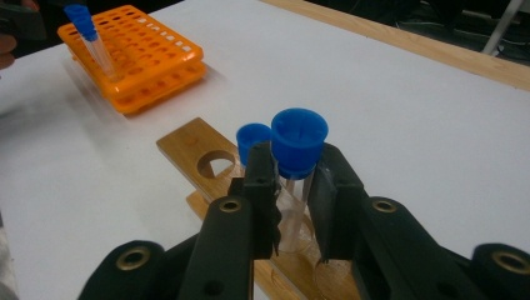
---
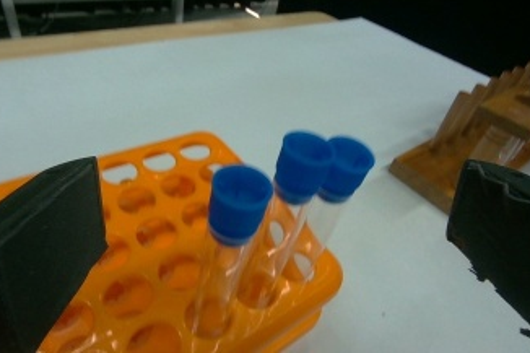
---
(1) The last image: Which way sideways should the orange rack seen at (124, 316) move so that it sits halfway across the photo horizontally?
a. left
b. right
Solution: b. right
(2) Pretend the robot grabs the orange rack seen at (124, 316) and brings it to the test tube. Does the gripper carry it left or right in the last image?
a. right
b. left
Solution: a. right
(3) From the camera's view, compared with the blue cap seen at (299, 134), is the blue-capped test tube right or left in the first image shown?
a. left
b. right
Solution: a. left
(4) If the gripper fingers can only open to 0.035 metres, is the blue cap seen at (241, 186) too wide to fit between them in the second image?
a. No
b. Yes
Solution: a. No
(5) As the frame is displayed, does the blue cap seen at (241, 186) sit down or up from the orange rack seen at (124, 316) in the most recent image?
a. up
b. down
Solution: a. up
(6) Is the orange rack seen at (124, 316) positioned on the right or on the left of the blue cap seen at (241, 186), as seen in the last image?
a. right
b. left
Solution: b. left
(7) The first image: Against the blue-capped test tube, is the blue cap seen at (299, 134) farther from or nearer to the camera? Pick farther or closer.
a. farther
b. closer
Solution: b. closer
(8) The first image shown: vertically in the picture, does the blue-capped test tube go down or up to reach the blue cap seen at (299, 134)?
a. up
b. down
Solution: b. down
